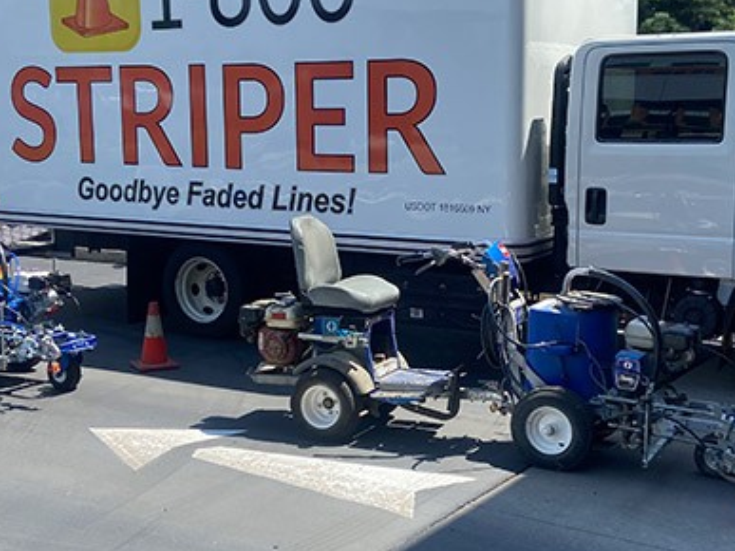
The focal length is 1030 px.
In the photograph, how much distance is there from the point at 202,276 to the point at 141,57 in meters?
2.13

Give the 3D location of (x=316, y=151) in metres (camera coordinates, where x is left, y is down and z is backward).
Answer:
(0.43, -1.05, -8.69)

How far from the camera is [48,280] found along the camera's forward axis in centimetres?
820

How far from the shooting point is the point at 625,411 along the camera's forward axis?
19.5 ft

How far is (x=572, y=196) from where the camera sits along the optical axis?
313 inches

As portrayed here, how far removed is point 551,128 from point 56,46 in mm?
4956

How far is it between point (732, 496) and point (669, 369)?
95 cm

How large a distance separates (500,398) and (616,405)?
32.8 inches

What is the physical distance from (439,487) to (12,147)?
21.7 feet

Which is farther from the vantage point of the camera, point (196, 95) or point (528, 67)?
point (196, 95)

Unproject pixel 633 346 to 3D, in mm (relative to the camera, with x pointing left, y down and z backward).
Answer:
(-1607, 430, -6176)

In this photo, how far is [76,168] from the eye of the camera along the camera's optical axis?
1007cm

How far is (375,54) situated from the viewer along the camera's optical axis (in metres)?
8.32

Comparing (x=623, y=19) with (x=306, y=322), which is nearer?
(x=306, y=322)

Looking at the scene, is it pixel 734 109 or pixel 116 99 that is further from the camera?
pixel 116 99

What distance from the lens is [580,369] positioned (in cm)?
622

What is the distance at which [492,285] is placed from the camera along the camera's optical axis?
255 inches

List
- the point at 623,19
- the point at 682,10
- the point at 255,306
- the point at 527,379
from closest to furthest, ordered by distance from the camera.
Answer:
the point at 527,379
the point at 255,306
the point at 623,19
the point at 682,10

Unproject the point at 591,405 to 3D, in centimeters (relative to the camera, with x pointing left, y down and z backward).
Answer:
(-133, 77, -606)

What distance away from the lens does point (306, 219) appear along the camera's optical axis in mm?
7155

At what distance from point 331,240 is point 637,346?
2.39m

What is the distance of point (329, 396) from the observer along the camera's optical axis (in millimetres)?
6754

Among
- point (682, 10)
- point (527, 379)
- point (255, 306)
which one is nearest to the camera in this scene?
point (527, 379)
